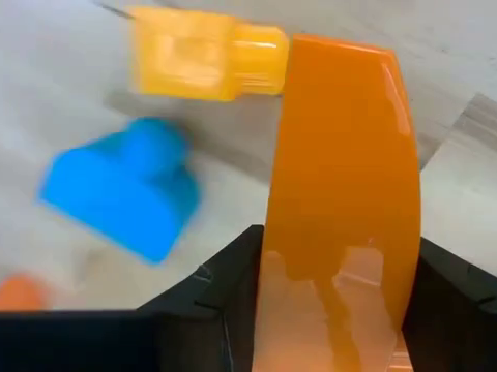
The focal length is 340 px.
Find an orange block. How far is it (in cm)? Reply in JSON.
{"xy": [341, 243], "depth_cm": 7.6}
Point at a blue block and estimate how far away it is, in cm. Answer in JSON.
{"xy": [120, 182], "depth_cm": 15.5}
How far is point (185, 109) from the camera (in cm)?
16.9
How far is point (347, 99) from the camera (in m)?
0.070
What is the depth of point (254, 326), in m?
0.083
